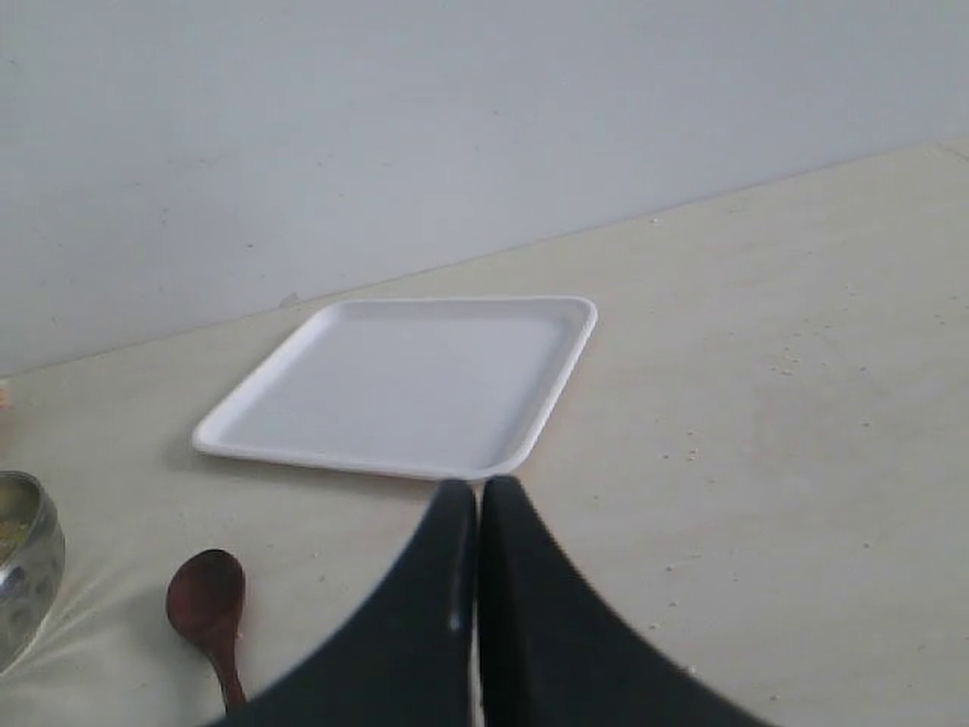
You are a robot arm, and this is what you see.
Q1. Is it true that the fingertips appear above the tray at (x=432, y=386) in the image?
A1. no

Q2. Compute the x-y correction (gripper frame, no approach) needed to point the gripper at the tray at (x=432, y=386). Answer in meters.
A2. 0.030 m left, 0.147 m down

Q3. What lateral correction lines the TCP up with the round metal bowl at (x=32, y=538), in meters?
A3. 0.231 m left

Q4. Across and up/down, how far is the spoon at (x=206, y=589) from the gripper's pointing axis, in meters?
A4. 0.140 m left, 0.190 m down

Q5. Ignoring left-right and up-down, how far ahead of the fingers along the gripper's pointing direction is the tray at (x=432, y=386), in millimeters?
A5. 376 mm

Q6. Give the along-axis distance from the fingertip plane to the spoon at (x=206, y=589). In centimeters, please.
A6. 22.0 cm

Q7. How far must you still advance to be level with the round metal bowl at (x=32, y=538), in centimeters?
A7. 23.3 cm

